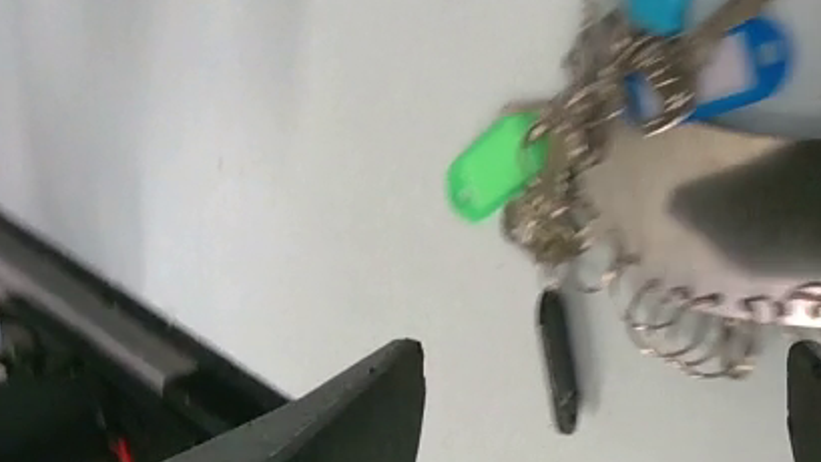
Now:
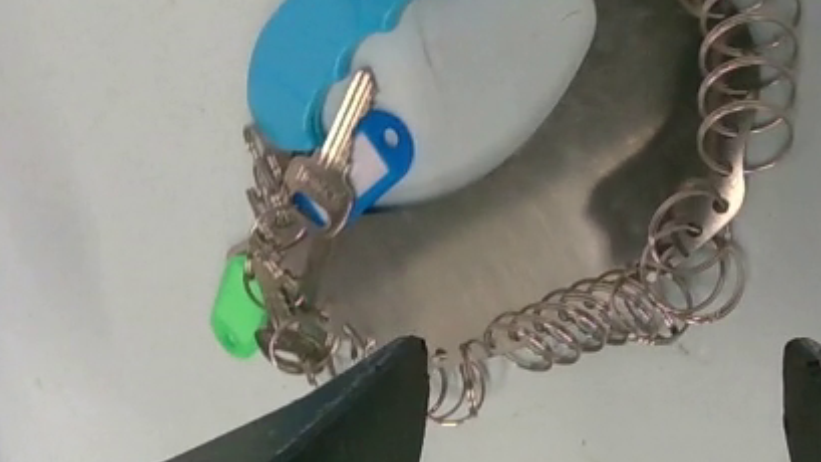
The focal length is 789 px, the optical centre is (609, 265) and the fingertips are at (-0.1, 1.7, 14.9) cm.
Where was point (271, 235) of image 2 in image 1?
[581, 109]
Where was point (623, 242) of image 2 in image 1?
out of view
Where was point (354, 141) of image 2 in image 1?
[723, 42]
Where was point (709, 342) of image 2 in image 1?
out of view
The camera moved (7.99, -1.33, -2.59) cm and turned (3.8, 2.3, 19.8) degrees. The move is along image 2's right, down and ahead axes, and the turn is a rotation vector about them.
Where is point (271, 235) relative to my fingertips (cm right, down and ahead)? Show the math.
Match in image 1: (581, 109)
Lens distortion: small
Without the rotation = (581, 109) rotated by (-3.8, -2.3, -19.8) degrees = (508, 185)
Shift in x = 508 − 271 = 237 px
Pixels from centre = 508 − 609 = -101 px
Depth = (focal length × move right − pixels from centre × move ahead) ÷ shift = (789 × 7.99 − (-101) × (-2.59)) ÷ 237 = (6304.11 − 261.59) ÷ 237 = 6042.52 ÷ 237 = 25.5 cm
Right of the camera = (x − centre x) × depth ÷ focal length = (271 − 609) × 25.5 ÷ 789 = -10.9 cm
Down from the camera = (y − centre y) × depth ÷ focal length = (235 − 265) × 25.5 ÷ 789 = -1.0 cm
Offset = (right, down, depth) − fingertips = (-10.9, -1.0, 25.5) − (-0.1, 1.7, 14.9) = (-10.8, -2.7, 10.6) cm
Between the fingers? no
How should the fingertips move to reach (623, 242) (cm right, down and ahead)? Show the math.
Match in image 1: out of view, so can't triangulate
Depth ≈ 21.6 cm
Right of the camera = (x − centre x) × depth ÷ focal length = (623 − 609) × 21.6 ÷ 789 = 0.4 cm
Down from the camera = (y − centre y) × depth ÷ focal length = (242 − 265) × 21.6 ÷ 789 = -0.6 cm
Offset = (right, down, depth) − fingertips = (0.4, -0.6, 21.6) − (-0.1, 1.7, 14.9) = (0.5, -2.3, 6.7) cm
Between the fingers? no
